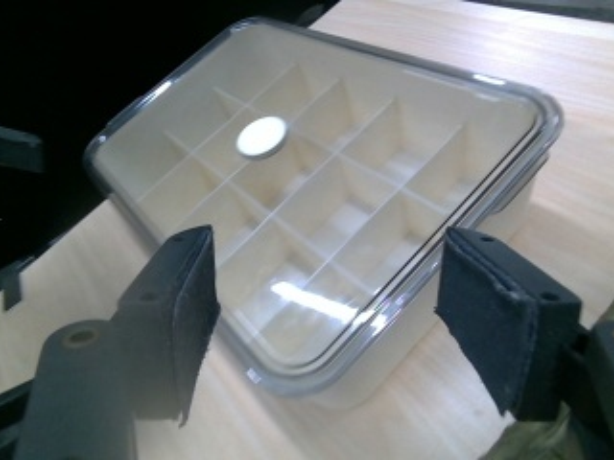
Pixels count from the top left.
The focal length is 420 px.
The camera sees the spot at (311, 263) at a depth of 29.5 cm.
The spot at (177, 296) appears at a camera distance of 7.2 cm.
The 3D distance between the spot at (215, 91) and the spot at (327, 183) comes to 16.2 cm.
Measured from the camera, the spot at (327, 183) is 29.9 cm away.
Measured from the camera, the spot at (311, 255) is 28.6 cm away.
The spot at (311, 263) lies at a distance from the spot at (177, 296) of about 22.5 cm.
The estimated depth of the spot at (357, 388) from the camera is 21.8 cm.
